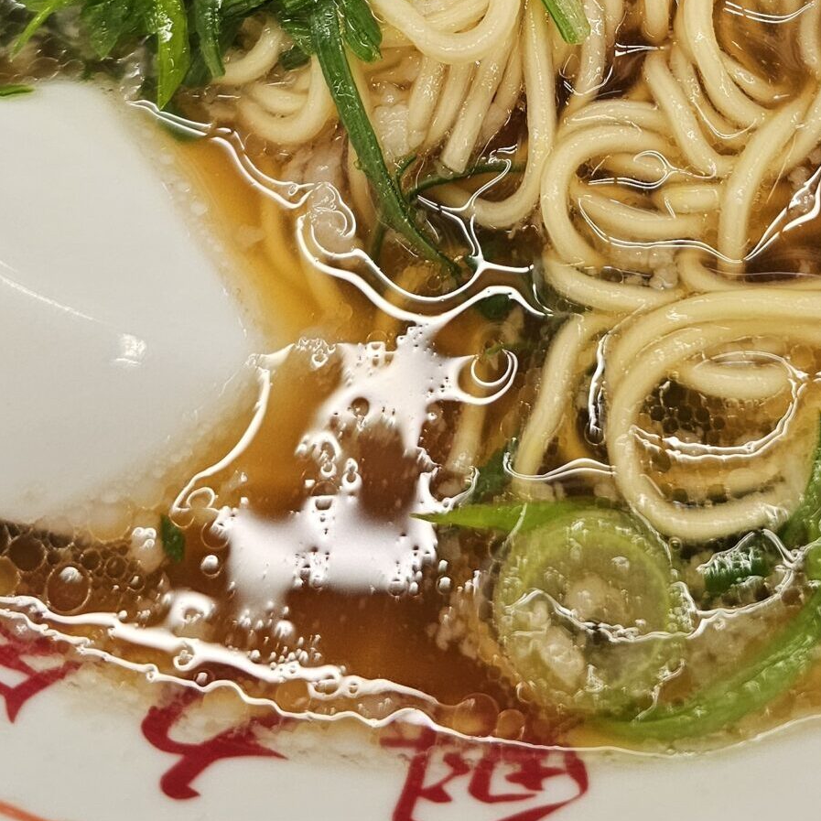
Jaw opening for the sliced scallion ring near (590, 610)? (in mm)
18 mm
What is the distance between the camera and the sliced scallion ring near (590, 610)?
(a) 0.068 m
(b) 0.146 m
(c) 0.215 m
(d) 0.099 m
(b)
